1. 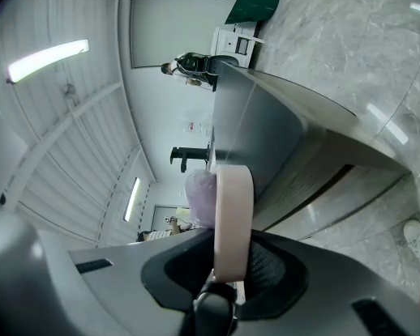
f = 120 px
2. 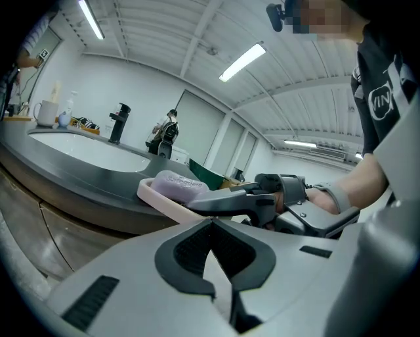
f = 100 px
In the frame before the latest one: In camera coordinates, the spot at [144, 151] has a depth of 12 ft.
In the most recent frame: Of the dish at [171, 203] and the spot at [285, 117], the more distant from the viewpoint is the spot at [285, 117].
